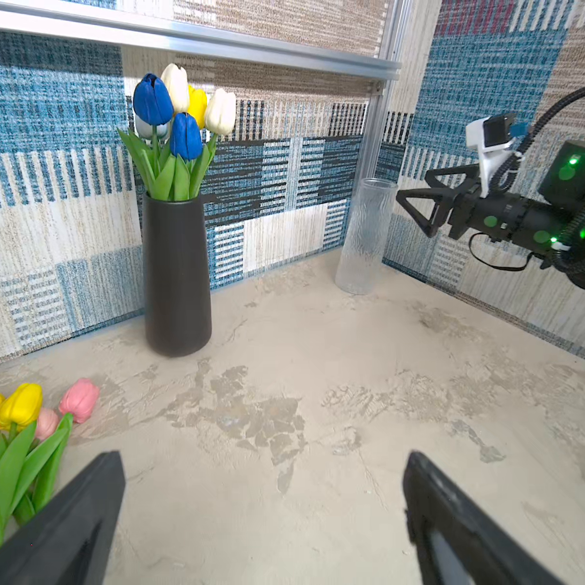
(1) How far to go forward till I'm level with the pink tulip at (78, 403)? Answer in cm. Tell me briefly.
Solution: I'd say 21.4 cm.
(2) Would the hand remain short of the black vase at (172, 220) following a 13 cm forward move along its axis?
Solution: yes
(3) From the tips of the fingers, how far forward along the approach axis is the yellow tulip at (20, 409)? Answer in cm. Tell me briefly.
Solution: Estimated 17.6 cm.
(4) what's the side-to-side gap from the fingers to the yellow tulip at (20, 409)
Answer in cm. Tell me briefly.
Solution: 23.1 cm to the left or so.
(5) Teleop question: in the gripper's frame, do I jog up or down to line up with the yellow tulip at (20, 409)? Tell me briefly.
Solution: It's down.
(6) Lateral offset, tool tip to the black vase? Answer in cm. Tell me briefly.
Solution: 9.9 cm to the left, approximately.
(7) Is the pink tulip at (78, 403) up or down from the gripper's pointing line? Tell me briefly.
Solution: It's down in the gripper's frame.
